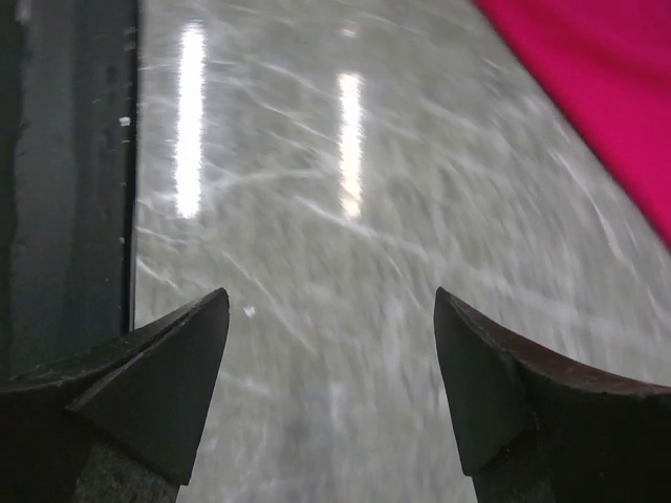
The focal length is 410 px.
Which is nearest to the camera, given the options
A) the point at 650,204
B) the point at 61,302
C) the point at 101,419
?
the point at 101,419

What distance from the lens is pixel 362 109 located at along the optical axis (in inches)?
11.49

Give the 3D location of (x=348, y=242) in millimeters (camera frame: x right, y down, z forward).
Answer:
(3, -5, 285)

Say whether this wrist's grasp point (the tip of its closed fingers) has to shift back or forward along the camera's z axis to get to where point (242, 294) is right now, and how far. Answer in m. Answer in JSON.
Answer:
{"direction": "forward", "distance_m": 0.124}

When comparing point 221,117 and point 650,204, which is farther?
point 650,204

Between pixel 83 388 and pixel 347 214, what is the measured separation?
22.9 cm

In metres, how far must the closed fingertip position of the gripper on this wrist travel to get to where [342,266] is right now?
0.135

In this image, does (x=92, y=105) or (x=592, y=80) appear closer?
(x=92, y=105)

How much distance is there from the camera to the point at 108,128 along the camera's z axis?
266 mm

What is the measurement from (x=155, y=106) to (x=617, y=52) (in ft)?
1.129

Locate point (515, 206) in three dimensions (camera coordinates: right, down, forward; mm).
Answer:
(127, -31, 303)

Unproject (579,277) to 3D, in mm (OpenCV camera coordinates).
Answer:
(177, 21, 307)

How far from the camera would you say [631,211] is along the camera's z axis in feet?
1.039

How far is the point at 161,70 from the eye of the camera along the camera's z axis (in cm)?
27.5

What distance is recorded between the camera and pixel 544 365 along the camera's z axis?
0.080 m

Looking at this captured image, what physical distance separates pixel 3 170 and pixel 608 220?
1.380ft

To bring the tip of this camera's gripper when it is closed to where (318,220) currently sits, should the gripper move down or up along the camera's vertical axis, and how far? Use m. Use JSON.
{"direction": "up", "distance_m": 0.038}

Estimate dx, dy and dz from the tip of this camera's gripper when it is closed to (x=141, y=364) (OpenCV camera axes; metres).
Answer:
(-0.037, 0.005, -0.064)

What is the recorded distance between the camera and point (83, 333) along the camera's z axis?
0.839 ft

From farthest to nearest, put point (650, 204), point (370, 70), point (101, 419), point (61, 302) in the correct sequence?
point (650, 204) → point (370, 70) → point (61, 302) → point (101, 419)

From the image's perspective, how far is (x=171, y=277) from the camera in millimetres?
268

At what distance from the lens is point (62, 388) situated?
0.063 meters

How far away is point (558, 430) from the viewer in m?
0.061

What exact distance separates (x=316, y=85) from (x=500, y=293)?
0.199m

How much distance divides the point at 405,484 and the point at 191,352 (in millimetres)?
231

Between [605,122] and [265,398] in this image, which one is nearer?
[265,398]

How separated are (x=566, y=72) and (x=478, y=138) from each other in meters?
0.085
